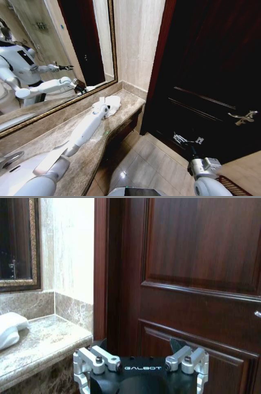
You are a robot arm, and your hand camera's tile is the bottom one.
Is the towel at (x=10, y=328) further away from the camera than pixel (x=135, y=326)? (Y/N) N
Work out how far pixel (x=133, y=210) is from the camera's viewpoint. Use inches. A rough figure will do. 24 inches or so.
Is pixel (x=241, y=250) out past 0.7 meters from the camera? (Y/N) N
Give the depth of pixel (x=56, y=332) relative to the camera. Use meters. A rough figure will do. It's roughly 0.65 meters from the lens.
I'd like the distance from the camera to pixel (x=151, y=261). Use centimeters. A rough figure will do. 59 centimeters from the camera.
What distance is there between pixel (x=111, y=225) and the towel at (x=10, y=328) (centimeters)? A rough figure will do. 50 centimeters
